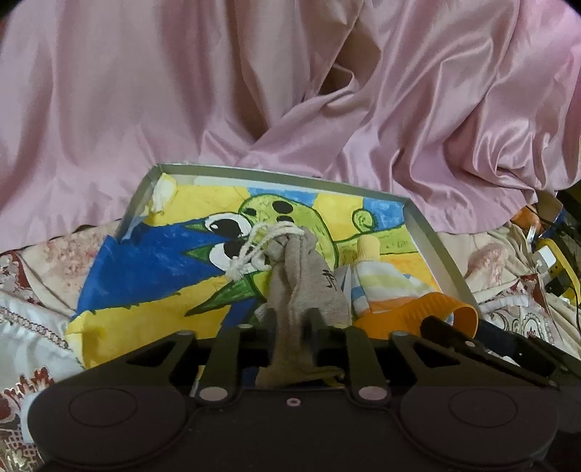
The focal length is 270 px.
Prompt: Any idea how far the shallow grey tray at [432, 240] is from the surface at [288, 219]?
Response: 19.1 cm

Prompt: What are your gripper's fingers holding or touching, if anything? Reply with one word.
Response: Pouch

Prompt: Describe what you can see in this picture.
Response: A black gripper is in front of a grey-rimmed tray lined with blue and yellow cartoon-print cloth, holding a greyish-beige drawstring pouch and an orange and white item, with pink and patterned fabric around it.

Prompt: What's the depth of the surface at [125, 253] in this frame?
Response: 20.3 cm

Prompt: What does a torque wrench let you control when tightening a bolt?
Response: How much torque is applied

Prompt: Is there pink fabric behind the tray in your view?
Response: Yes, a draped, shiny pink fabric lies behind the tray.

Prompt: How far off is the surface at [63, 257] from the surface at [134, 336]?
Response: 13.7 cm

